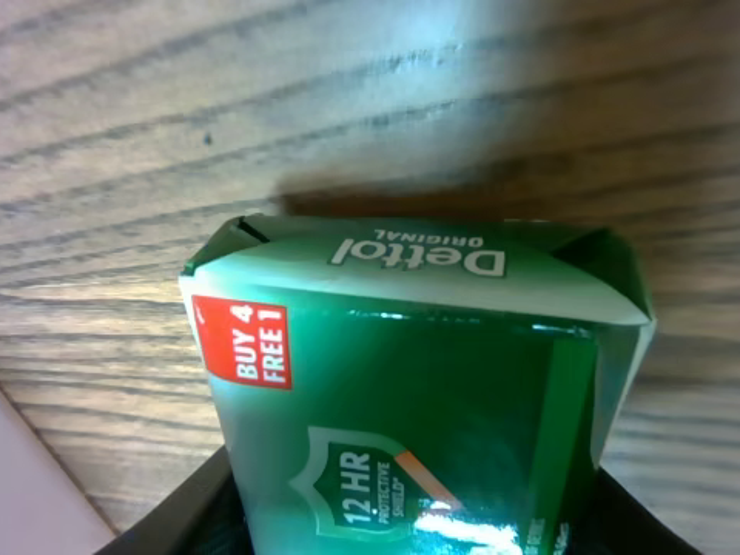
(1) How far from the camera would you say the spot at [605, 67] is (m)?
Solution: 0.064 m
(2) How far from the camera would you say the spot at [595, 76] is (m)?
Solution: 0.065 m
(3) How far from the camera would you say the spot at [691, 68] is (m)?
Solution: 0.061 m
